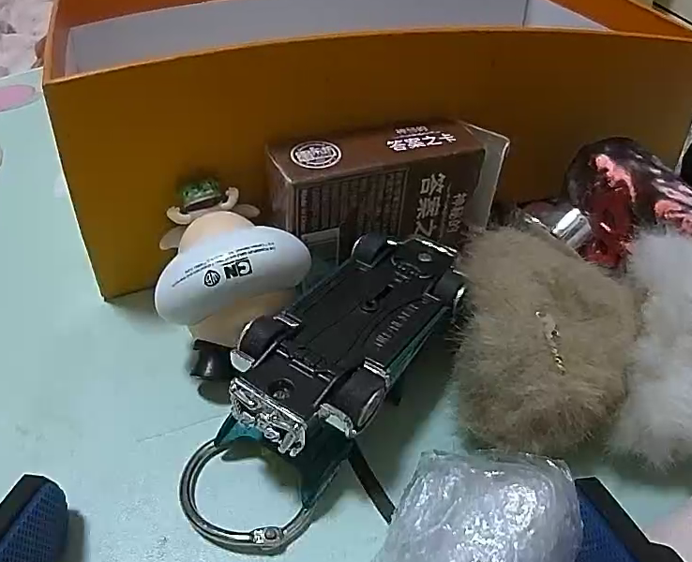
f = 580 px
Question: How far into the scene is the spot at [88, 518], counting from the camera?
Answer: 4.2 inches.

Question: Depth to the spot at [97, 155], please.
Answer: 4.9 inches.

Question: Give me the range from the camera to the spot at [97, 290].
Answer: 6.3 inches.

Question: Range to the spot at [518, 432]?
Answer: 4.4 inches.

Question: nearer the camera? the spot at [658, 2] or the spot at [440, 441]
Answer: The spot at [440, 441].

Question: what depth is the spot at [593, 234] at
Answer: 5.7 inches.

